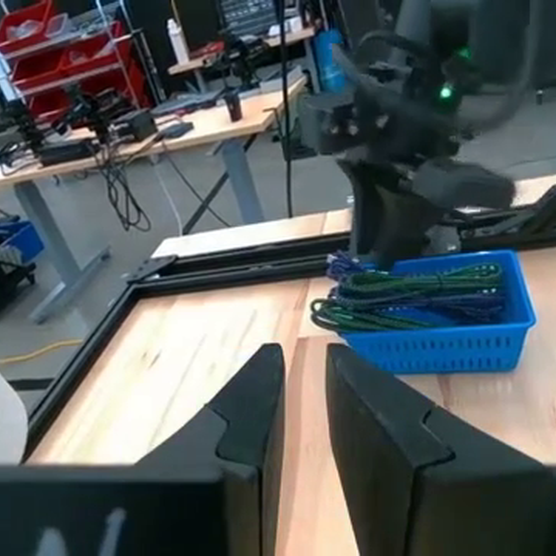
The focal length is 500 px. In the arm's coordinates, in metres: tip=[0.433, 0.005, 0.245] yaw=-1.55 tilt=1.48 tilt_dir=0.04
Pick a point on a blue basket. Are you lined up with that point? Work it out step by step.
Blue basket: at (462, 348)
Going straight down, the gripper lands: below the picture
Error right in the picture ≈ 0.108 m
Error up in the picture ≈ 0.249 m
Picture right, in the arm's axes = (cos(yaw), sin(yaw)) = (cos(-1.55), sin(-1.55)) = (0.021, -1.000)
Picture up, in the arm's axes = (-sin(yaw), cos(yaw)) = (1.000, 0.021)
Move = error right * picture right + error up * picture up = 0.108 * (0.021, -1.000) + 0.249 * (1.000, 0.021) = (0.251, -0.103) m
Goal = tip + move = (0.433, 0.005) + (0.251, -0.103) = (0.684, -0.098) m
Distance to move = sqrt(0.251^2 + (-0.103)^2) = 0.271 m
Lined up (within 0.02 m)? 0.271 >= 0.02, so no
